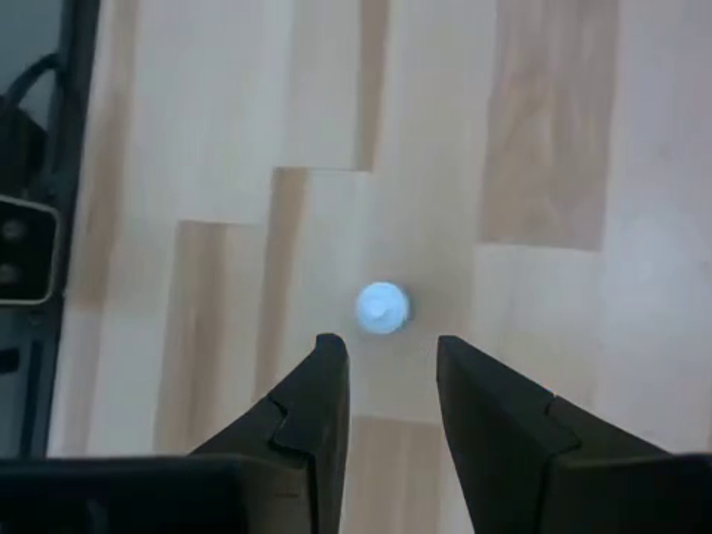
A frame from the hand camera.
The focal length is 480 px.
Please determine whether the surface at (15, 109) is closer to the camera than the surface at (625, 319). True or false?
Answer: False
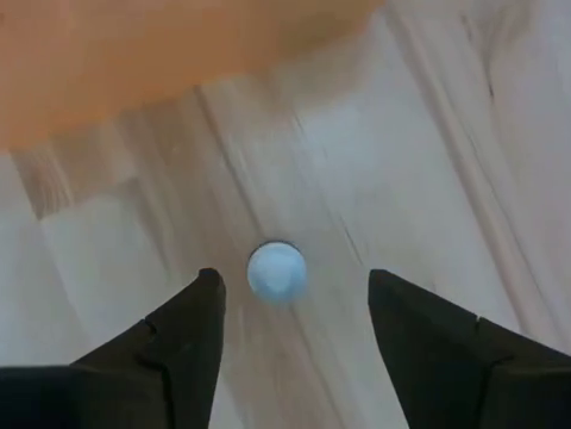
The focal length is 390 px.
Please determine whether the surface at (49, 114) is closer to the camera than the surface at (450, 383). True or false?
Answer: False
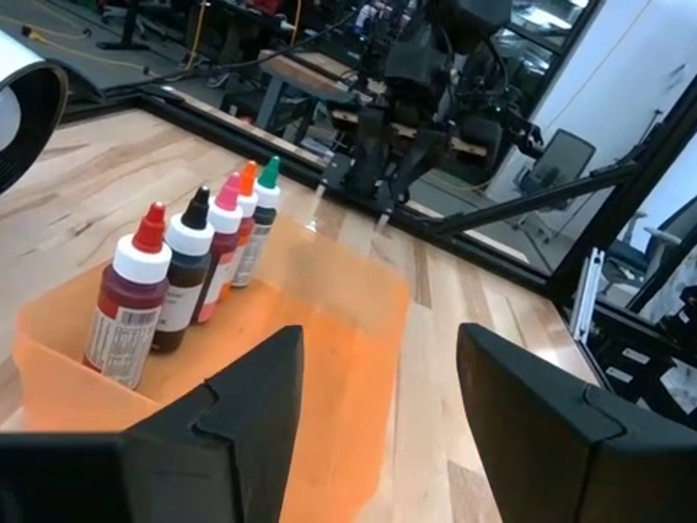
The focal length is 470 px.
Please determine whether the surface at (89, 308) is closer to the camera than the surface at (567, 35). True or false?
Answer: True
